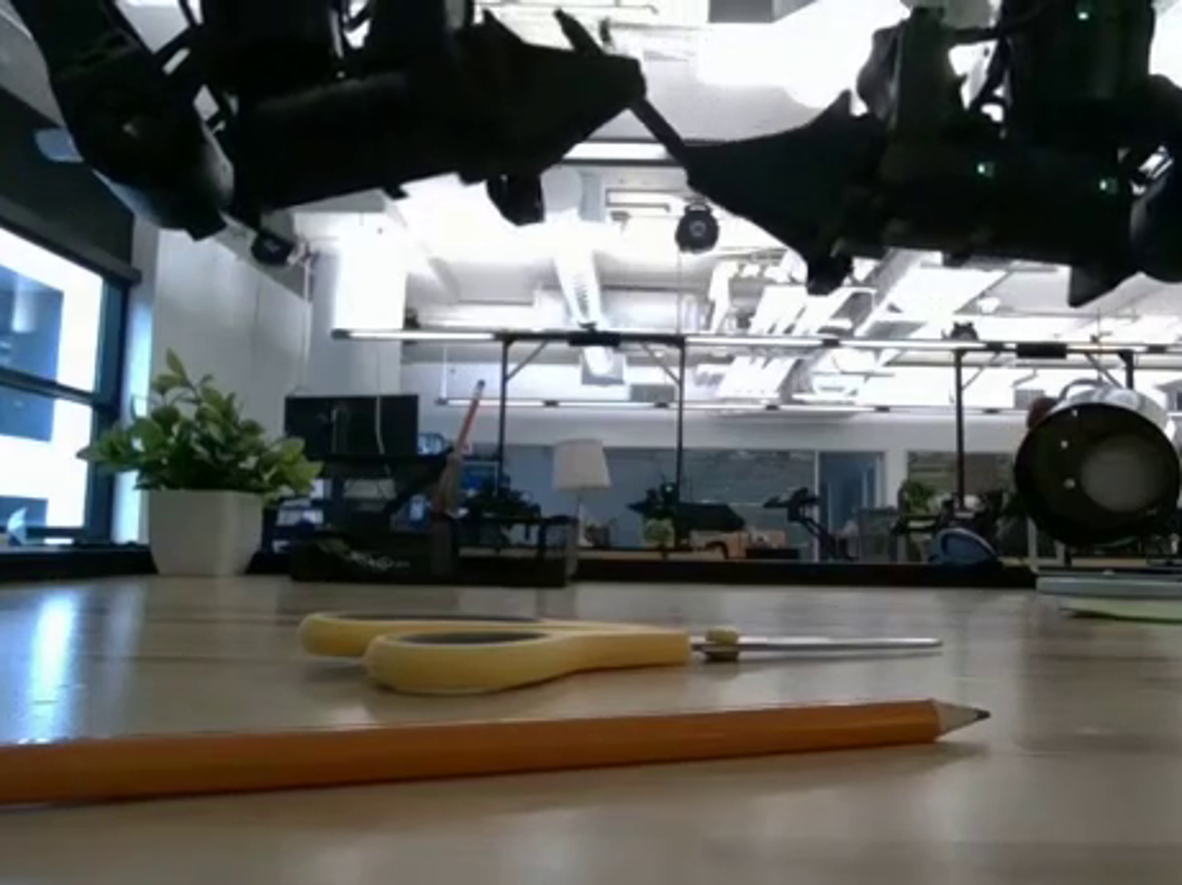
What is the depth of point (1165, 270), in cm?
42.3
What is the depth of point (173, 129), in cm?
39.6
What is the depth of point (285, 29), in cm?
42.1
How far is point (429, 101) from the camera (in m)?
0.36
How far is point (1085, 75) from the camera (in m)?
0.40
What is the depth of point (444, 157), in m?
0.42
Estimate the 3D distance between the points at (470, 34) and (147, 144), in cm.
16.0
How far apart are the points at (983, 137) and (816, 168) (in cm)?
8.0
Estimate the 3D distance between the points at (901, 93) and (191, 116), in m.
0.33
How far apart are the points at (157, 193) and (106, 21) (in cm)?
8.9
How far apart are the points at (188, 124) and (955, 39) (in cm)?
35.2
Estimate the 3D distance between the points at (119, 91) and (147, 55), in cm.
2.5
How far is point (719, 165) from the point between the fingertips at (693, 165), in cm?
1.6
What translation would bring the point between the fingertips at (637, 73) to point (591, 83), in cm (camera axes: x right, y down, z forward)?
-2.3, 1.1, -1.2
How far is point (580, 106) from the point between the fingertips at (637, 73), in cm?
3.6
